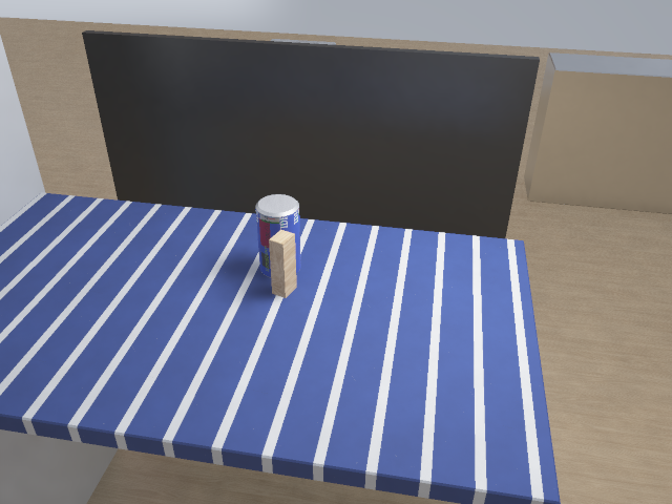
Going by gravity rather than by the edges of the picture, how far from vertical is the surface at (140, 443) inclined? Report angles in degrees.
1
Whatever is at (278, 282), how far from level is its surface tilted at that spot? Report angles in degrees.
90
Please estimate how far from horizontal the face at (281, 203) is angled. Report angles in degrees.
0
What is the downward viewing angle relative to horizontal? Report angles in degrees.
34
